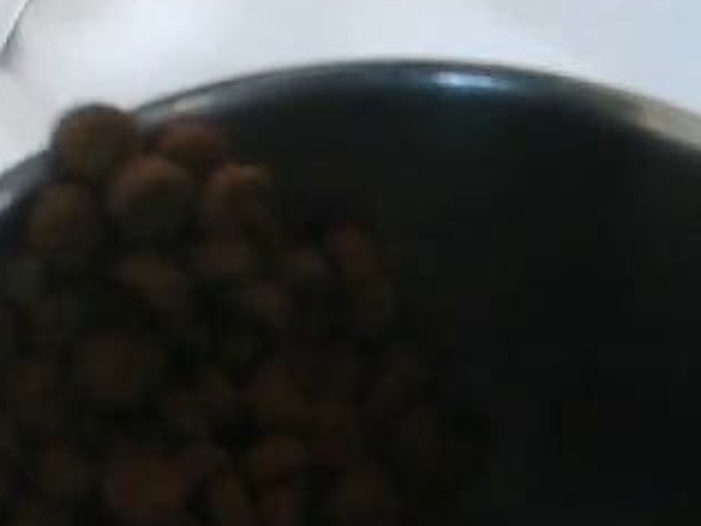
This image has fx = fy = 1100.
Measured from the camera, point (52, 316) is 4 inches away.
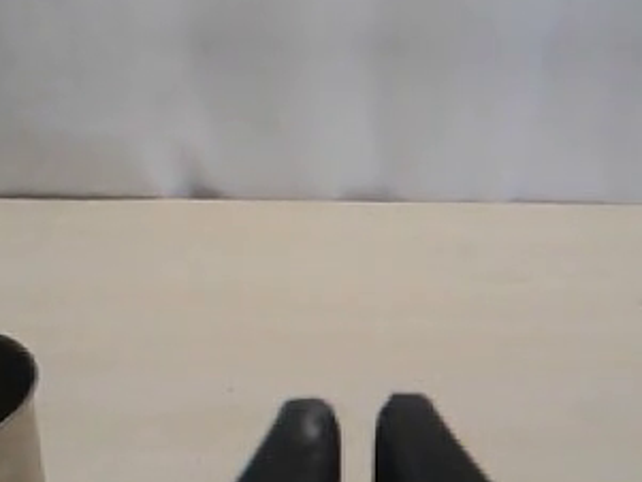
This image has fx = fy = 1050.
Measured from the camera, point (15, 303) is 23 inches away.
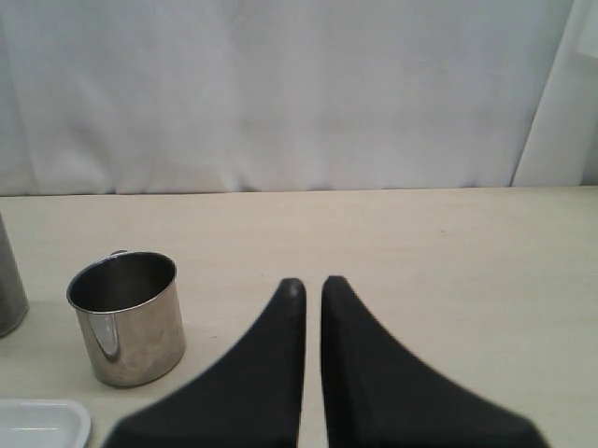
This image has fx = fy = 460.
Measured from the camera, point (102, 41) is 24 inches away.
